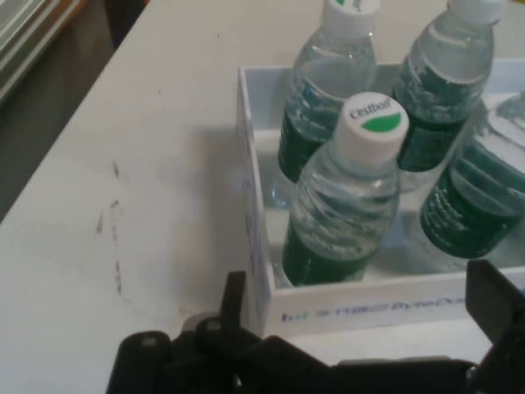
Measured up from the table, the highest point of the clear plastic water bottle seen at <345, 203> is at 185 mm.
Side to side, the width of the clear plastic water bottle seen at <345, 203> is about 55 mm.
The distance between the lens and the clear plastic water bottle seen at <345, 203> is 254 mm.
